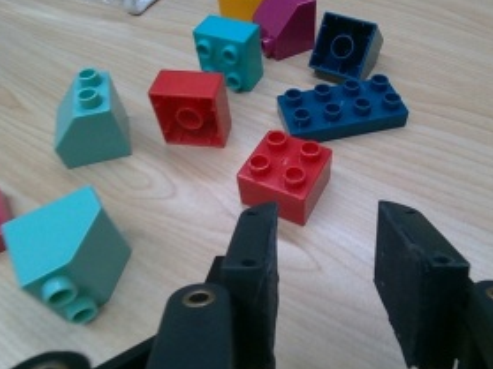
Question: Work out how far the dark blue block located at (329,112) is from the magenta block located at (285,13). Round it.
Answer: Approximately 8 cm

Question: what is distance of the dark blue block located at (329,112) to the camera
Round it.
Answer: Approximately 19 cm

